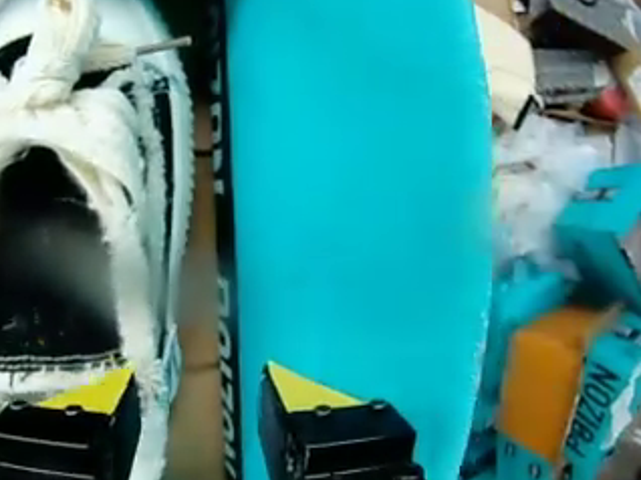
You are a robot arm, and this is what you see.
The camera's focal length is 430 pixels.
| point column 232, row 289 depth from viewpoint (millimeters) | 193 |
| point column 252, row 416 depth from viewpoint (millimeters) | 187 |
| point column 339, row 172 depth from viewpoint (millimeters) | 113 |
